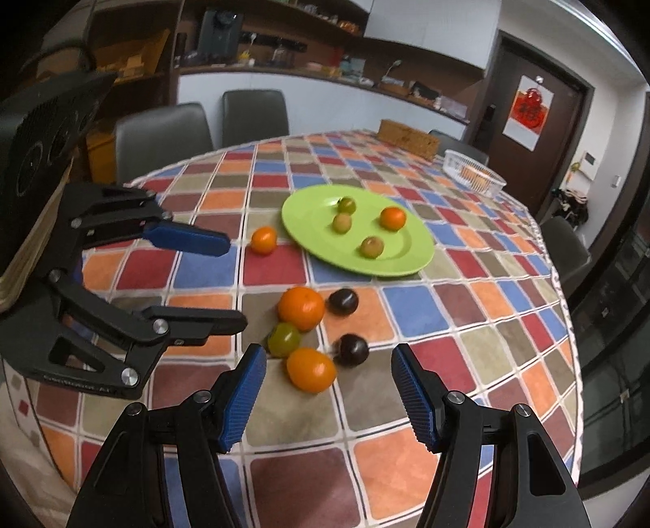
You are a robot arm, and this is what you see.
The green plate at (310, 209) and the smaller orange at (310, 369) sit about 25.0 cm from each other.
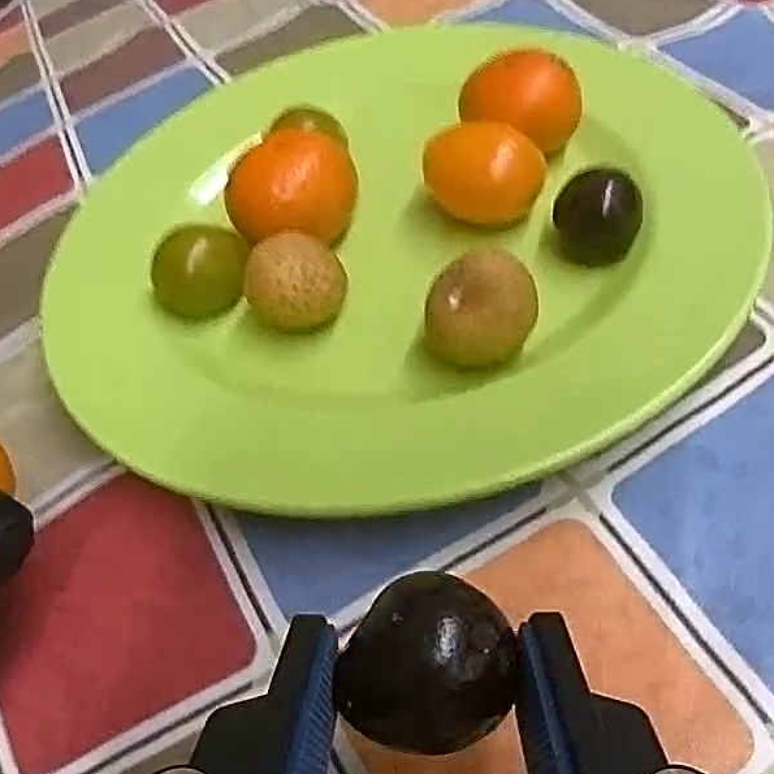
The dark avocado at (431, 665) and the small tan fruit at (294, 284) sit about 12.1 cm from each other.
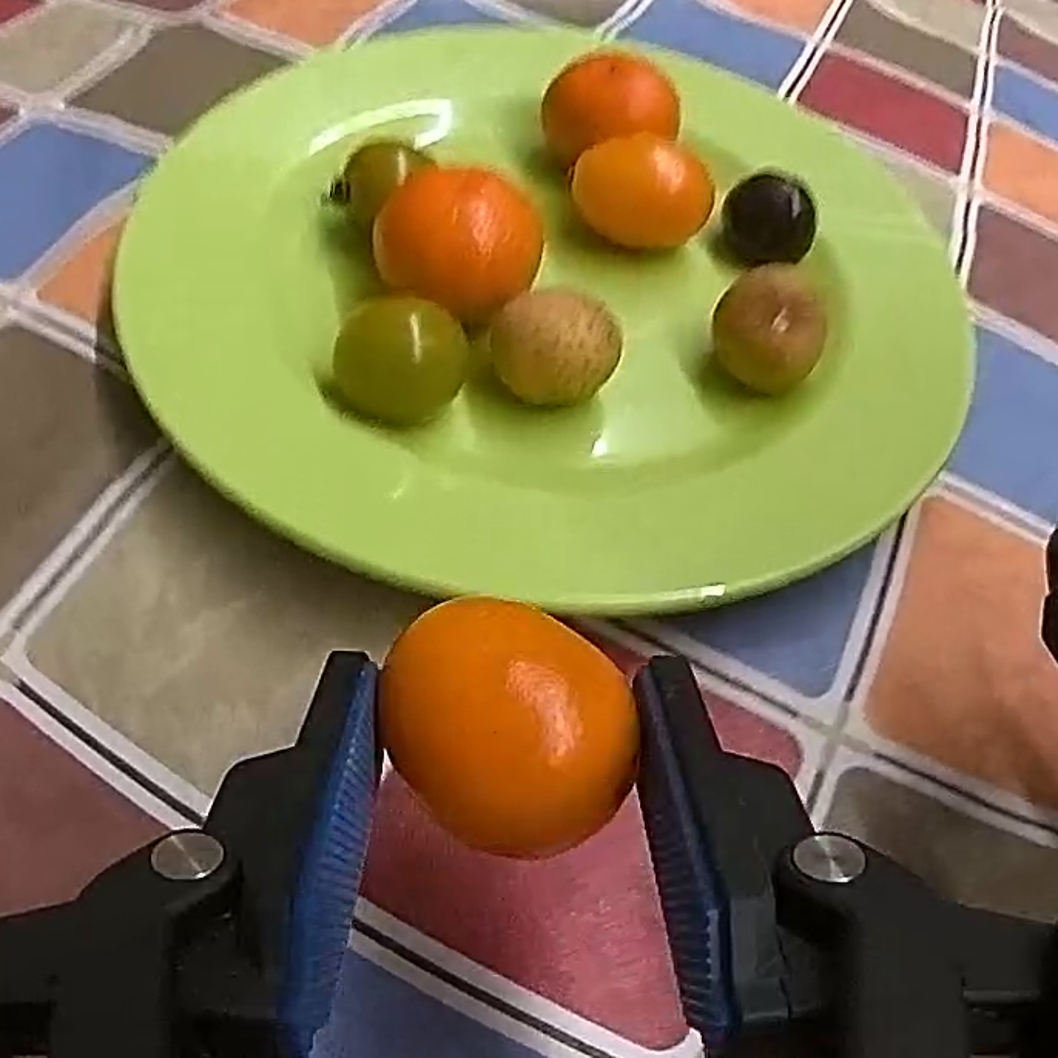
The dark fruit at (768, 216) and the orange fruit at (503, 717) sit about 18.1 cm from each other.
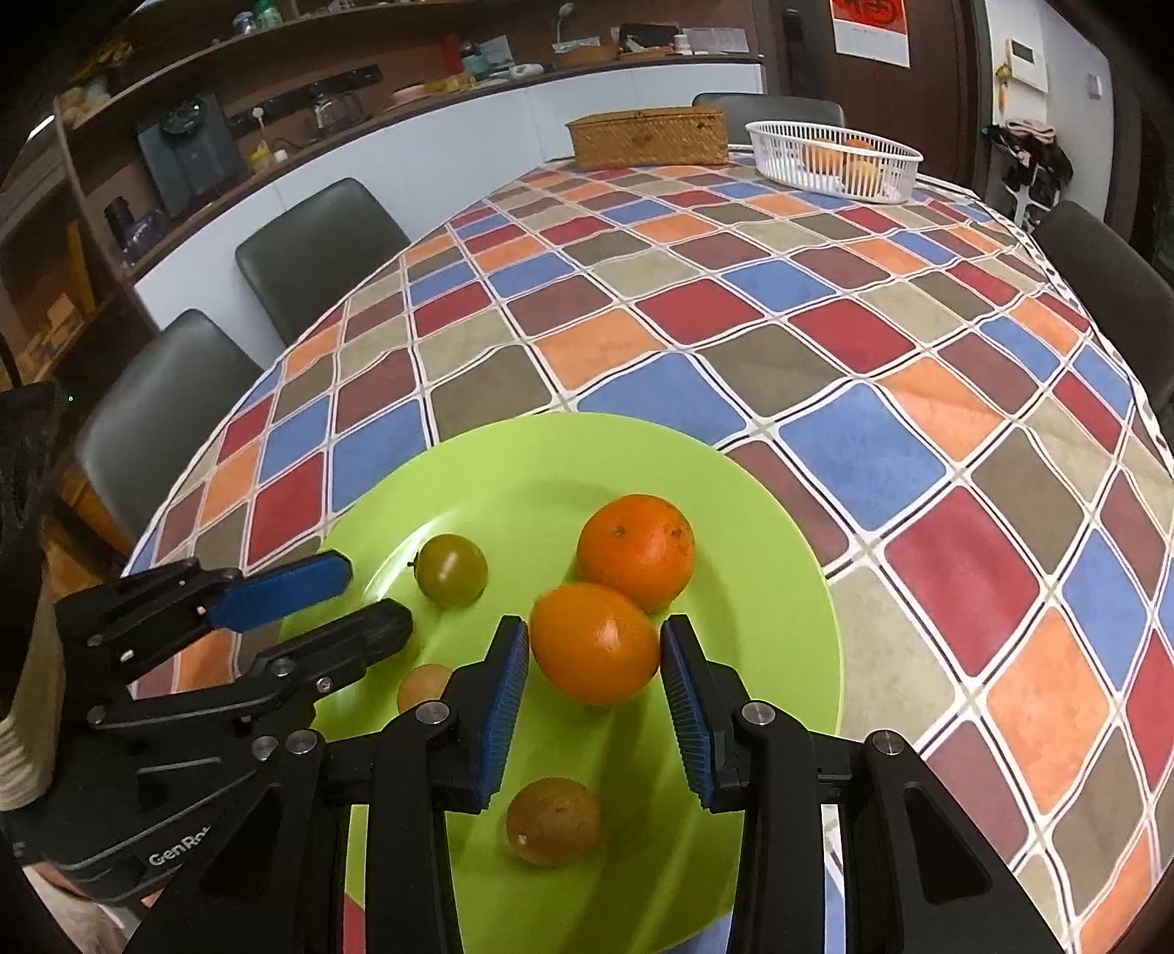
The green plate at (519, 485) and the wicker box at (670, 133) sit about 66.9 cm from each other.
